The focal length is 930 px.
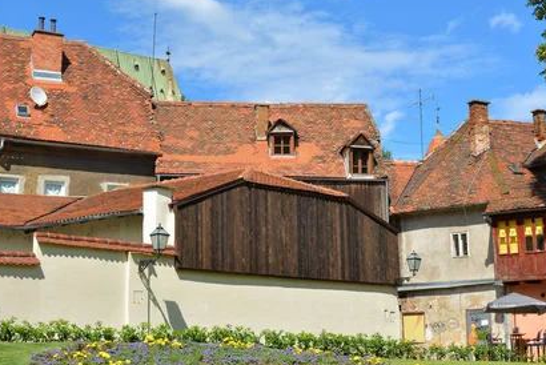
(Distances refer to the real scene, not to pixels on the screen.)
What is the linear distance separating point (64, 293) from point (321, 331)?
30.8 feet

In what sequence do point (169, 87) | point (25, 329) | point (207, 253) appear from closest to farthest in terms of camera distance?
point (25, 329) → point (207, 253) → point (169, 87)

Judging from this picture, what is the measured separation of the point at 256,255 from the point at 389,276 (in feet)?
19.9

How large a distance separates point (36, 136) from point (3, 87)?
10.1ft

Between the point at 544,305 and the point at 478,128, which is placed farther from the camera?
the point at 478,128

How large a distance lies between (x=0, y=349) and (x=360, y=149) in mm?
24548

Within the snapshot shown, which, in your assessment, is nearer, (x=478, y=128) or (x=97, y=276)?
(x=97, y=276)

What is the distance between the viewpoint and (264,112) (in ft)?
138

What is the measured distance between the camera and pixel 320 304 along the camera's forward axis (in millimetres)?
29896

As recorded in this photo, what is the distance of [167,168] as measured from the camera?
124ft

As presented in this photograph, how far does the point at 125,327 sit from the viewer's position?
22204mm

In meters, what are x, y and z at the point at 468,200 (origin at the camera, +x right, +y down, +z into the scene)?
(8.22, 0.76, 38.90)

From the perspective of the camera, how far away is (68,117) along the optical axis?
123 ft

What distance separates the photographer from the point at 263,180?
97.1 ft

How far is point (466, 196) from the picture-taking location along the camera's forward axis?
3915 cm

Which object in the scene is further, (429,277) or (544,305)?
(429,277)

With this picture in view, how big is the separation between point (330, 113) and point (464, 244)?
28.7 feet

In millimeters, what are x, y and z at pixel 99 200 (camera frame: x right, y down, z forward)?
(-5565, 573, 30144)

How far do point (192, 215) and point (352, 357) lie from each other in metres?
8.15

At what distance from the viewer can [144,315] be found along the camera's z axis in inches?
924

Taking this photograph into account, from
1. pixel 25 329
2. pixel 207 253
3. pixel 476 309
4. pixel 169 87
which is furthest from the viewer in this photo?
pixel 169 87

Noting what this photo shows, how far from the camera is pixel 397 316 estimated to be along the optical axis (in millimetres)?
32407

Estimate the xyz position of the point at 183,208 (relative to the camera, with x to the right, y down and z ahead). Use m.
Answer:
(-2.52, 0.73, 26.31)
